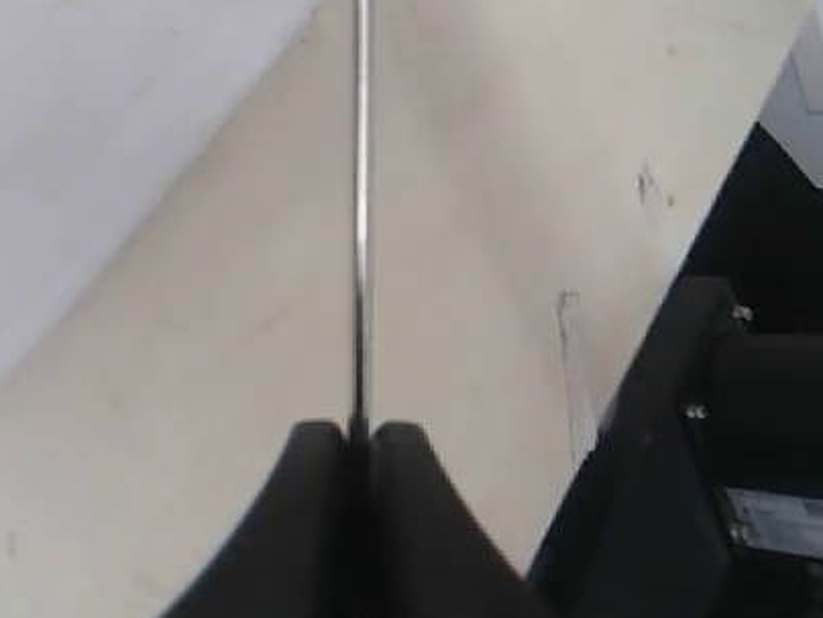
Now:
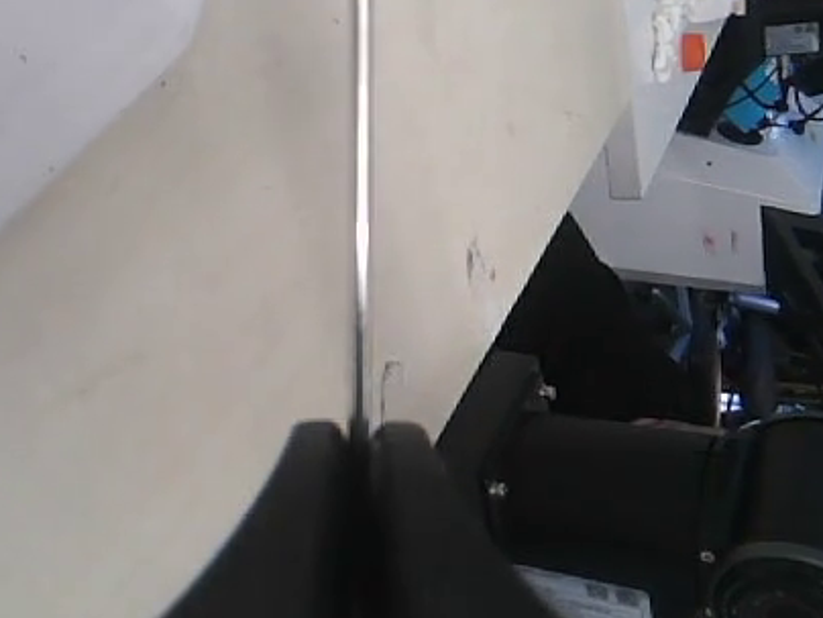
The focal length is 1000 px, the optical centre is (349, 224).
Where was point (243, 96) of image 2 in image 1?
[379, 47]
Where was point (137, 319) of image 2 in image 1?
[301, 262]
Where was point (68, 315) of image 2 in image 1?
[236, 261]
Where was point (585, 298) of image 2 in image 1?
[798, 227]
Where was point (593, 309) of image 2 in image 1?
[809, 237]
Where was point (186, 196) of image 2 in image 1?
[334, 146]
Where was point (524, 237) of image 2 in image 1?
[703, 160]
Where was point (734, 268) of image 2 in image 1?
out of view
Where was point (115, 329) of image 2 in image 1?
[281, 272]
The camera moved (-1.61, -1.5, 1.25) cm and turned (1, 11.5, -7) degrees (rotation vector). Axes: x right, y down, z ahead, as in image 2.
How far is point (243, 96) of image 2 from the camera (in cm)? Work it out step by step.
Same point in image 1: (379, 47)
Lens distortion: small
Corrected for the turn = (379, 47) rotated by (-1, -11.5, 7) degrees = (198, 56)
Shift in x = 198 - 243 = -45 px
Pixels from centre = 198 - 349 = -151 px
Depth = (focal length × move right - pixels from centre × move ahead) / shift = (1000 × (-1.61) - (-151) × 1.25) / (-45) = (-1610 - (-188.75)) / (-45) = -1421.25 / (-45) = 31.6 cm
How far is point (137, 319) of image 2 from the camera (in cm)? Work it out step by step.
Same point in image 1: (301, 262)
Lens distortion: small
Corrected for the turn = (301, 262) rotated by (-1, -11.5, 7) degrees = (90, 262)
Shift in y = 262 - 319 = -57 px
Pixels from centre = 262 - 224 = 38 px
Depth = (focal length × move down - pixels from centre × move ahead) / shift = (1000 × (-1.5) - 38 × 1.25) / (-57) = (-1500 - 47.5) / (-57) = -1547.5 / (-57) = 27.1 cm
